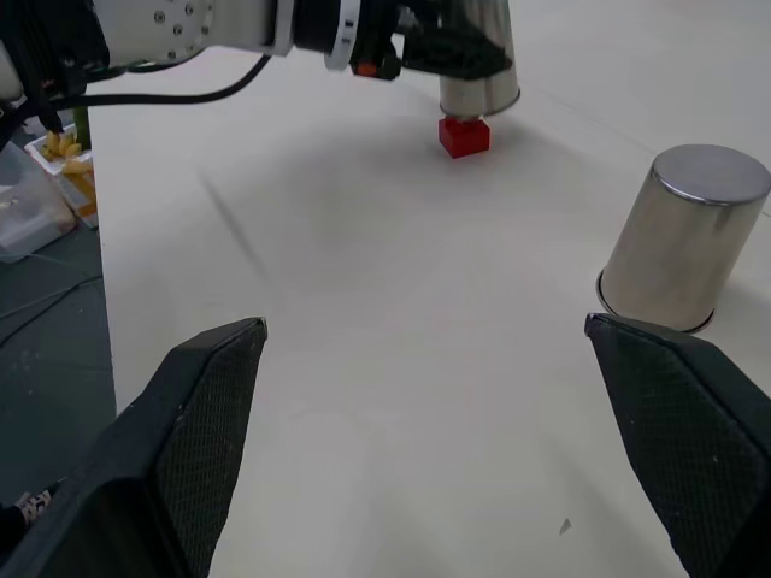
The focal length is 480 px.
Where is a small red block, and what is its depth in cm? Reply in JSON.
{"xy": [464, 135], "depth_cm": 36.0}
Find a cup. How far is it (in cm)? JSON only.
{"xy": [482, 94], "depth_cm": 34.4}
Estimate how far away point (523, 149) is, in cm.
36.6
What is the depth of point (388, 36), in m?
0.29
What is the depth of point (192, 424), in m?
0.07
